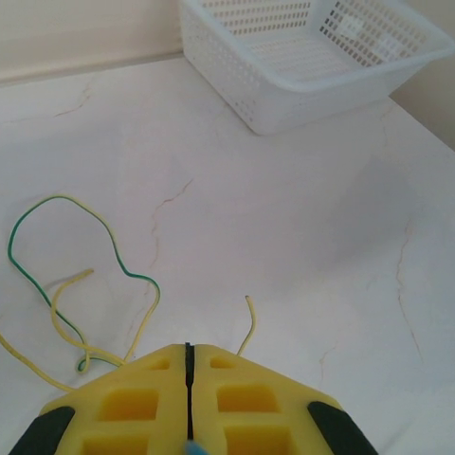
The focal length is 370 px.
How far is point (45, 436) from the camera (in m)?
0.06
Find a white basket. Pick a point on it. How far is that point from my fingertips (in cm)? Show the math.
Where the fingertips would meet: at (191, 365), depth: about 9.4 cm
White basket: at (291, 63), depth: about 58.7 cm
Forward = object depth - fingertip depth = 58.7 - 9.4 = 49.3 cm
Right of the fingertips: about 16.6 cm
Down from the fingertips: about -29.3 cm
Distance = sqrt(forward^2 + right^2 + down^2) = sqrt(49.3^2 + 16.6^2 + (-29.3)^2) = 59.7 cm
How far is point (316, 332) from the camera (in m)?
0.34
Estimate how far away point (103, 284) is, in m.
0.32
